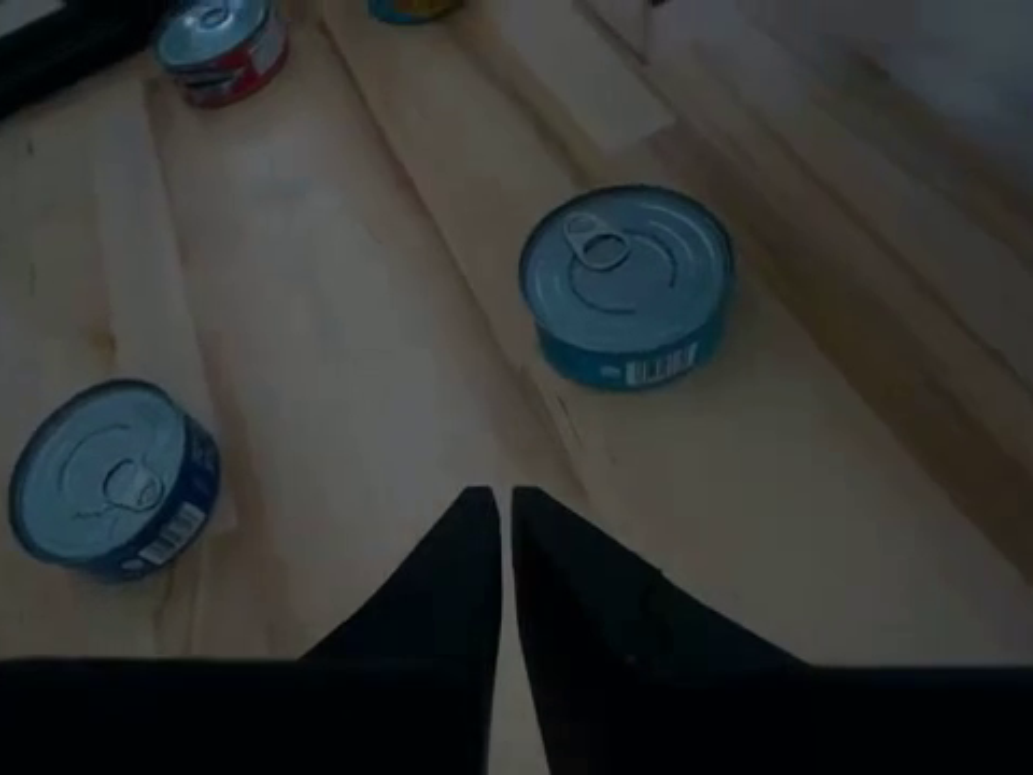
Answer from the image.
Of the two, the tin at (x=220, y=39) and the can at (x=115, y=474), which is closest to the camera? The tin at (x=220, y=39) and the can at (x=115, y=474) differ in depth, and the closer of them is the can.
